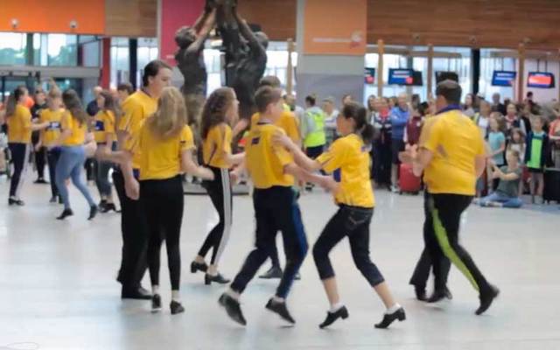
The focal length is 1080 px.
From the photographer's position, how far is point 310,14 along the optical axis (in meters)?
26.6

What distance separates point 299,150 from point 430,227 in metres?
1.46

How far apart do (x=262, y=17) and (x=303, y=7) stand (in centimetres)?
189

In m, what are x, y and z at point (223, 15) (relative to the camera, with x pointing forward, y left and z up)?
(17.88, 0.93, 2.63)

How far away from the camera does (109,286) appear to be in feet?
28.7

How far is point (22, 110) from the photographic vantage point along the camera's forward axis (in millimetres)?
15445

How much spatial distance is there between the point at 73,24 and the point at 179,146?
2203cm

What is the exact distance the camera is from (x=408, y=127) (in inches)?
747

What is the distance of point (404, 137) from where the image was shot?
768 inches

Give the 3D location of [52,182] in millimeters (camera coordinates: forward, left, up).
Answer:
(16016, 3356, -110)

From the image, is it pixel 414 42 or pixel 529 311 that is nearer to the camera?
pixel 529 311

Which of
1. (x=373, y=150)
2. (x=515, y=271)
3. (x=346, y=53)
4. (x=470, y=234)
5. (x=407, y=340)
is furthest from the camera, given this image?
(x=346, y=53)

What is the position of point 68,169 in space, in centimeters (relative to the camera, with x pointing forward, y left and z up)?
(1371, 267, 7)

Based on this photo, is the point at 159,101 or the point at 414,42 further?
the point at 414,42

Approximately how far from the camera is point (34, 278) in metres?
9.03

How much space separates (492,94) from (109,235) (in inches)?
809

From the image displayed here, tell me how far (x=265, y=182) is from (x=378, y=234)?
18.0 feet

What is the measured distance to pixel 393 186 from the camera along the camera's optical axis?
1989 centimetres

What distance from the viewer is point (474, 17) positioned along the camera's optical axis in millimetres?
28516

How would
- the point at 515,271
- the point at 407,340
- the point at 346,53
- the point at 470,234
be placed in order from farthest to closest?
the point at 346,53
the point at 470,234
the point at 515,271
the point at 407,340

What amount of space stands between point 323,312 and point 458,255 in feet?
3.50

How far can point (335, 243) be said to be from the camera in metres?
7.26

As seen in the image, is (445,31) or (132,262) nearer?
(132,262)
